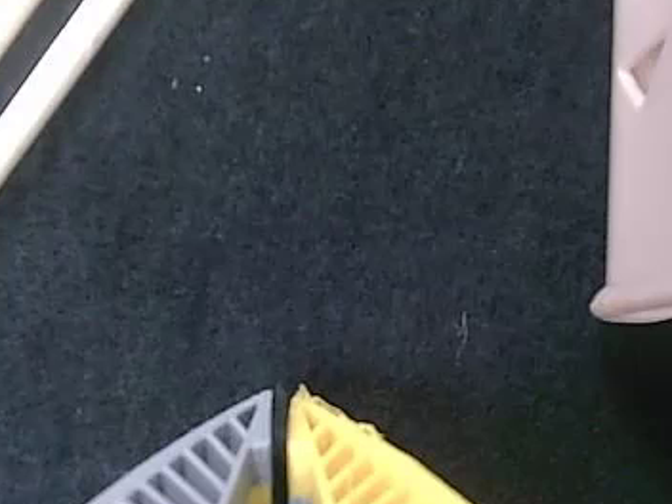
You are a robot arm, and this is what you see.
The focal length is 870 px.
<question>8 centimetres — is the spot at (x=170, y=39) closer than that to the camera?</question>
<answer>no</answer>
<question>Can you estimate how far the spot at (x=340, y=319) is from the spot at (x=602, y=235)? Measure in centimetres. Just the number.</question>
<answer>4.4</answer>
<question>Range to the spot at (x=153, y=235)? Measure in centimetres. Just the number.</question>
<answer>13.7</answer>
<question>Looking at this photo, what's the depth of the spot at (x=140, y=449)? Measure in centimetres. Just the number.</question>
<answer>13.4</answer>
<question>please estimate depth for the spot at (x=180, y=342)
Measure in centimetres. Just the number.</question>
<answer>13.5</answer>
